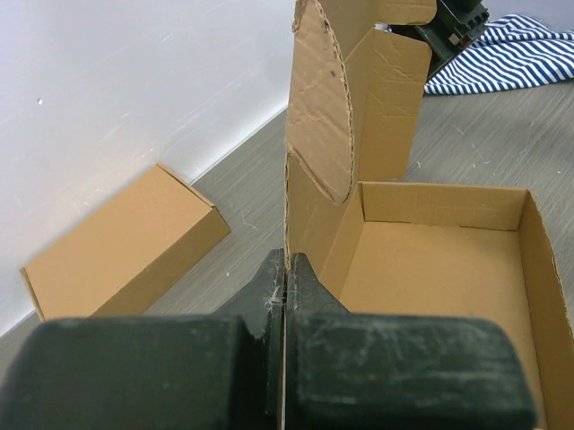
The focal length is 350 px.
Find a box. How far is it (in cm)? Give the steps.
Pixel: (112, 266)
Opposite edges: (44, 319), (202, 197)
Apparent size = √((202 − 44)² + (319 − 197)²) = 200 px
Real size ≈ 26.1 cm
Distance from the camera = focal length × real size / apparent size = 350 × 26.1 / 200 = 45.7 cm
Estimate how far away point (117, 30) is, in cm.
47.9
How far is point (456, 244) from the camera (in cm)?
41.1
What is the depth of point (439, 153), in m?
0.513
